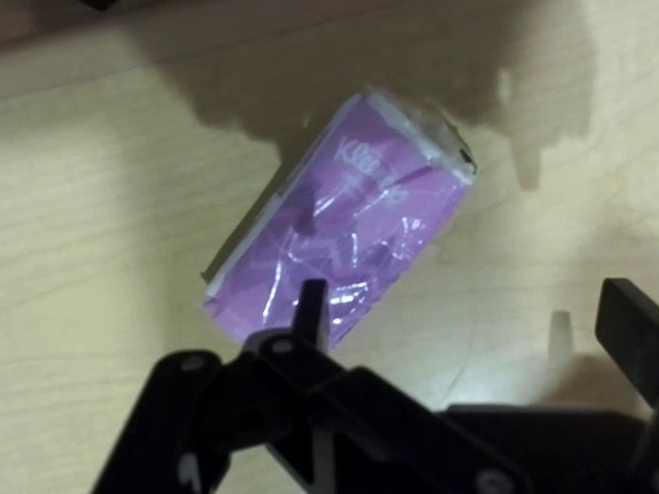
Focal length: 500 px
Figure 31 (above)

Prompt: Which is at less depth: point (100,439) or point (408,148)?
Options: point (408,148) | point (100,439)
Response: point (408,148)

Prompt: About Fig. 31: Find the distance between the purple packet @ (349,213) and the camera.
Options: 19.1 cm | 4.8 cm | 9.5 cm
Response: 19.1 cm

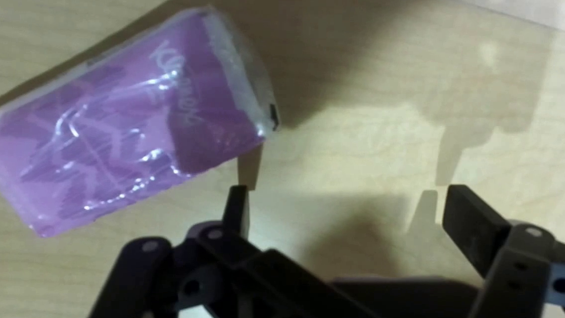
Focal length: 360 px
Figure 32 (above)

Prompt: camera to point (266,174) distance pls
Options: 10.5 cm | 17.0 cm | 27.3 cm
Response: 17.0 cm

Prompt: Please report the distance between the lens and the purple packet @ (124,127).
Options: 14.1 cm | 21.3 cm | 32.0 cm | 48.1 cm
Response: 14.1 cm

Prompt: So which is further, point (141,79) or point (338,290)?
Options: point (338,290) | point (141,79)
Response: point (141,79)

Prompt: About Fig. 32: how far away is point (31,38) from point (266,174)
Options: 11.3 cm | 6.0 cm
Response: 11.3 cm

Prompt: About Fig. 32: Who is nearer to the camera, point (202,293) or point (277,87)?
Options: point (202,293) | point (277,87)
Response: point (202,293)

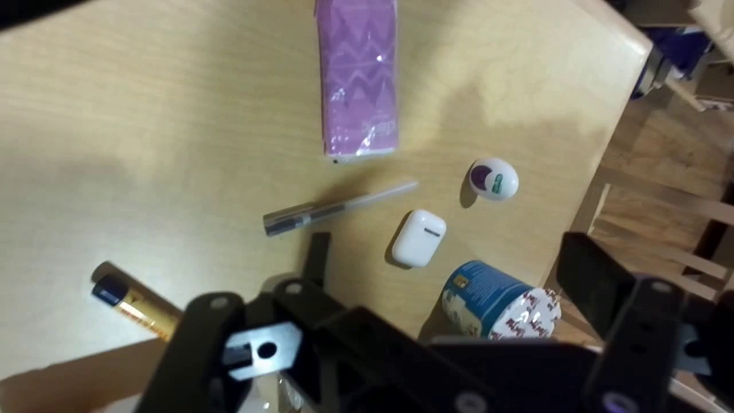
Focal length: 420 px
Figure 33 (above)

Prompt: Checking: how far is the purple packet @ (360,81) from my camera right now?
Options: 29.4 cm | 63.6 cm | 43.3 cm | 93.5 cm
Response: 29.4 cm

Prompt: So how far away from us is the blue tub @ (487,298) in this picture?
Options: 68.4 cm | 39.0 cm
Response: 39.0 cm

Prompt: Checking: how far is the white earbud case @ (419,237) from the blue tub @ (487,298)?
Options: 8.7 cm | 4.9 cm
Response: 8.7 cm

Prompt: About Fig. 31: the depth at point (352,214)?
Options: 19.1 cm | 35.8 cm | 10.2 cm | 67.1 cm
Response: 19.1 cm

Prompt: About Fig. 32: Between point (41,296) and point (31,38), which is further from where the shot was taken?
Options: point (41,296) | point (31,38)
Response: point (41,296)

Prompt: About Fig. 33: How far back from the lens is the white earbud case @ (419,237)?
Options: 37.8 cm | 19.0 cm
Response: 37.8 cm

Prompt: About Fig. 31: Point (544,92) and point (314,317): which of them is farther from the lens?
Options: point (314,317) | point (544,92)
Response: point (544,92)

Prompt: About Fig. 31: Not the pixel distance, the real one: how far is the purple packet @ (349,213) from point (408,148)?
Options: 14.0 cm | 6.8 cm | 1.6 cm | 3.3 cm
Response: 3.3 cm

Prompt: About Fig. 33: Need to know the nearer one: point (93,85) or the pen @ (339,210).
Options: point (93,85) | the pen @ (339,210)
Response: point (93,85)

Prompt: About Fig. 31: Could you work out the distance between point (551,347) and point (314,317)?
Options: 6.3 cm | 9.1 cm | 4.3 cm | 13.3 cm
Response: 13.3 cm

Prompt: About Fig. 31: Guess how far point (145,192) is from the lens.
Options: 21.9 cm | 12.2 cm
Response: 21.9 cm

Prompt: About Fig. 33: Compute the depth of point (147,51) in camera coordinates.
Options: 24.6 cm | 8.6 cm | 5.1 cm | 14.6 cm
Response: 24.6 cm

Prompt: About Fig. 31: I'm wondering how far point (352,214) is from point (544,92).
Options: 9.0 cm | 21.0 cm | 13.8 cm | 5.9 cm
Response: 9.0 cm

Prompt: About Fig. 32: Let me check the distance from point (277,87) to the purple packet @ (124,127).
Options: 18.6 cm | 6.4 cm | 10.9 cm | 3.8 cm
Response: 6.4 cm

